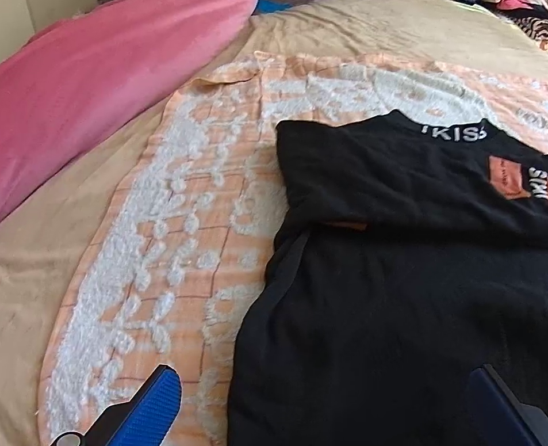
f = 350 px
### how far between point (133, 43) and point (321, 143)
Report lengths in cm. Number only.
42.5

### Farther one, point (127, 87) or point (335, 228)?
point (127, 87)

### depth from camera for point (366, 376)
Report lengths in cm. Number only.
20.2

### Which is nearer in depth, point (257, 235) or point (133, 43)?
point (257, 235)

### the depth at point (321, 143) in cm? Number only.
35.6

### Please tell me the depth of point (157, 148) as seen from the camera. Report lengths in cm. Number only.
45.6

